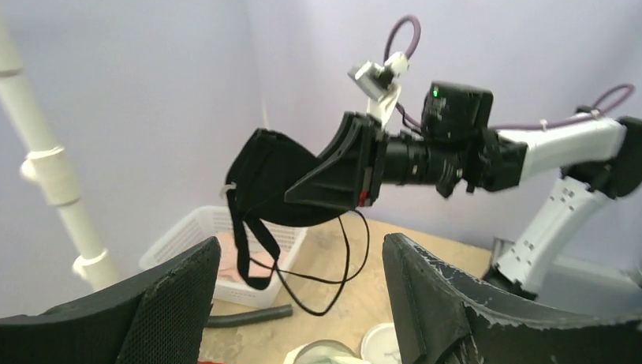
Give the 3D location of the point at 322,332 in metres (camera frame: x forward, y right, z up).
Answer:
(0.693, 0.003, -0.308)

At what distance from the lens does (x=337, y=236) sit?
965 mm

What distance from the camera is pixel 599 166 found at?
484mm

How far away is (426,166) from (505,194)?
554mm

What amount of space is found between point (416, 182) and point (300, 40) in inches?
27.10

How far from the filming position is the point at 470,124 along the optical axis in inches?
14.31

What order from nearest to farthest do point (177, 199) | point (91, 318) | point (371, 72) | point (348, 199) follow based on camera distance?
point (91, 318) < point (371, 72) < point (348, 199) < point (177, 199)

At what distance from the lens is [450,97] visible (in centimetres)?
35.3

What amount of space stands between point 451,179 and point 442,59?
1.556 feet

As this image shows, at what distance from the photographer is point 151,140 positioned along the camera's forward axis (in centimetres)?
79.6

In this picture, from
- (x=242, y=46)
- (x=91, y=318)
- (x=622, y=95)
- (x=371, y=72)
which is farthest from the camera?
(x=242, y=46)

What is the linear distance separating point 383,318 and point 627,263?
0.560 meters

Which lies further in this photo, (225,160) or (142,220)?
(225,160)

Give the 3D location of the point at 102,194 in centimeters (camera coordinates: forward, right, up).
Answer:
(72.2, -46.7, -2.7)

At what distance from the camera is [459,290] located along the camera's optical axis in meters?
0.087

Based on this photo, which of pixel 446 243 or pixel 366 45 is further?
pixel 446 243

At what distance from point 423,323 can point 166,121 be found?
844 millimetres

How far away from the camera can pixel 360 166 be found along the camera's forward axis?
358 millimetres

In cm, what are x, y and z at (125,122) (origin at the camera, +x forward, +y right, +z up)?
(73.8, -42.5, 12.9)

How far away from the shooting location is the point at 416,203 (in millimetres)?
954

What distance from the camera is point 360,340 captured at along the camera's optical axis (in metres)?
0.670

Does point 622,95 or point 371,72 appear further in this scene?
point 622,95

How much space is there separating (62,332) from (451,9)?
81.7cm
